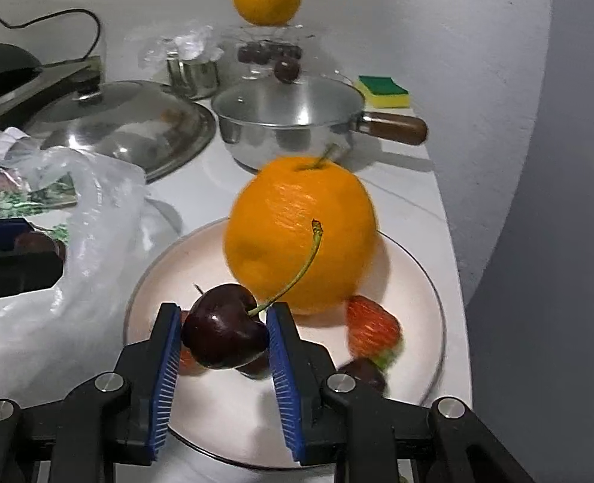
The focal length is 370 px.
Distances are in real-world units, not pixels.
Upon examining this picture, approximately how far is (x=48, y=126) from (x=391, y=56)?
1.769 ft

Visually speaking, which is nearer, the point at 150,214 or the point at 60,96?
the point at 150,214

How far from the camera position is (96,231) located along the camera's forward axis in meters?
0.223

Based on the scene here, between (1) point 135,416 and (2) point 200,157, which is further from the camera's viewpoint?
(2) point 200,157

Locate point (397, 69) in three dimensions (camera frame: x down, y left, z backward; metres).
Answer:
(-0.288, -0.186, -0.574)

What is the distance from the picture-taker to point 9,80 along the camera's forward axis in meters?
0.474

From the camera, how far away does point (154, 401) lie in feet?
0.239

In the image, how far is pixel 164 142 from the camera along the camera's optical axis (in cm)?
39.8

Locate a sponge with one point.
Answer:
[383, 92]

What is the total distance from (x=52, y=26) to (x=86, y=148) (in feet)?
1.695

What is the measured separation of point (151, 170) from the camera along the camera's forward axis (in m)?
0.377

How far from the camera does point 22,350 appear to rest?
19.7 centimetres

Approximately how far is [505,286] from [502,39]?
40.1cm

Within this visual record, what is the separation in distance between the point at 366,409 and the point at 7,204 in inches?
16.08

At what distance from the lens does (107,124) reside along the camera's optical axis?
0.369 m

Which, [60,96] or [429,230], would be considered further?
[60,96]

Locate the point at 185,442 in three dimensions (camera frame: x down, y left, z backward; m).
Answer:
(0.090, 0.045, -0.142)

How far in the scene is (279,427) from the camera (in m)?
0.174

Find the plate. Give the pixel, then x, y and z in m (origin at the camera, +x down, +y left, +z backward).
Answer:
(419, 352), at (0.062, -0.071, -0.196)
